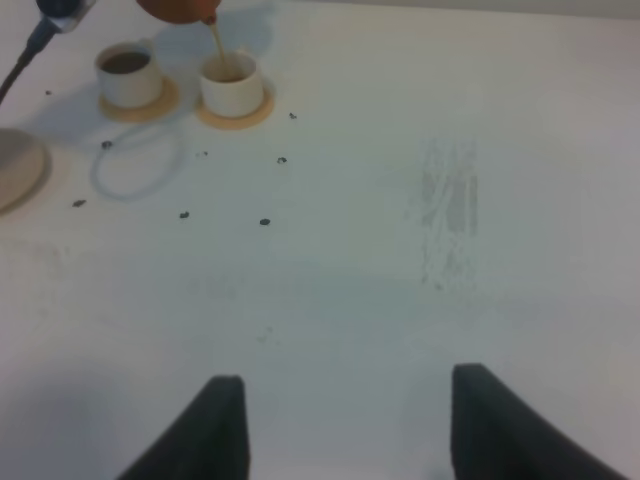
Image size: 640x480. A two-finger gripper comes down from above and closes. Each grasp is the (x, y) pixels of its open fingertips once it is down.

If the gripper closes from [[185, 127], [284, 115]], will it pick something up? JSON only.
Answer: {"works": false, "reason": "slips"}

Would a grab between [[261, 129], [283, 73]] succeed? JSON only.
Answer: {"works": false, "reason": "slips"}

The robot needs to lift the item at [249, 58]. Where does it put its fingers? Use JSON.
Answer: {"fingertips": [[189, 98], [273, 87]]}

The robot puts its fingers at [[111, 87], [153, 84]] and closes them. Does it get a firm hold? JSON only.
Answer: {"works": false, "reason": "too_narrow"}

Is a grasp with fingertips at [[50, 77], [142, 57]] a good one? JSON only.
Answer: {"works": false, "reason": "misses"}

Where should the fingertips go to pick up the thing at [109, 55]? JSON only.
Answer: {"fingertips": [[91, 95], [170, 73]]}

